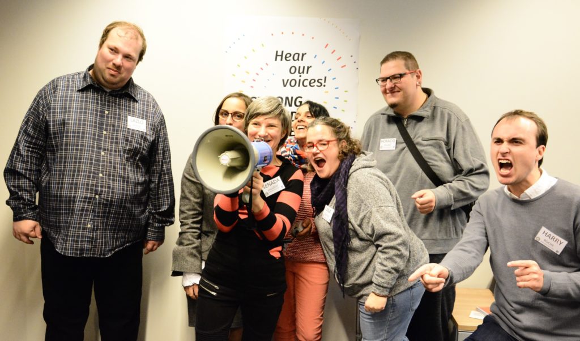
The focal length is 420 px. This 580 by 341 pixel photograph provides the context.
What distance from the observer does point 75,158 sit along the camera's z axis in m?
2.18

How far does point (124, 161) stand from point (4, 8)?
5.16ft

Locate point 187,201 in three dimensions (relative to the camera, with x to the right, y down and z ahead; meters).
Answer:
(-0.55, 0.17, 2.27)

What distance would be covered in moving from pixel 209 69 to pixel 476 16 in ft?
6.03

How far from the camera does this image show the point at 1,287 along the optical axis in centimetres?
293

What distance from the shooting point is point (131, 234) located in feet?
7.65

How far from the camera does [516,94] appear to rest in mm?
2879

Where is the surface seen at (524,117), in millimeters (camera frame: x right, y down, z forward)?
(964, -217, 1737)

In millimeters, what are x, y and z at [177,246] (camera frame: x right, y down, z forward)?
(-610, 411, 2285)

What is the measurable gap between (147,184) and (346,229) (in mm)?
1164

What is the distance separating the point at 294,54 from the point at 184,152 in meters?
1.02

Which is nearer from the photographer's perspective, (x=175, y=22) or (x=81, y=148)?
(x=81, y=148)

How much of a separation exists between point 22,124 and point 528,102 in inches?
122

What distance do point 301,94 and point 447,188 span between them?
1.17 m

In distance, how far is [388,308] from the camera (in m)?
1.97

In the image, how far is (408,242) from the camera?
190 centimetres

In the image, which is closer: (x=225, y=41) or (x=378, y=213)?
(x=378, y=213)

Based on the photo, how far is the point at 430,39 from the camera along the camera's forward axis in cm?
288

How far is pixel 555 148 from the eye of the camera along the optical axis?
115 inches

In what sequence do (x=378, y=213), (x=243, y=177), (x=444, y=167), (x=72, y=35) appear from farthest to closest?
(x=72, y=35), (x=444, y=167), (x=378, y=213), (x=243, y=177)

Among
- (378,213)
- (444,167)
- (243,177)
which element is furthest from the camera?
(444,167)

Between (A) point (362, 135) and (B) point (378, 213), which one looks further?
(A) point (362, 135)

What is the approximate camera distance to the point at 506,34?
2.85m
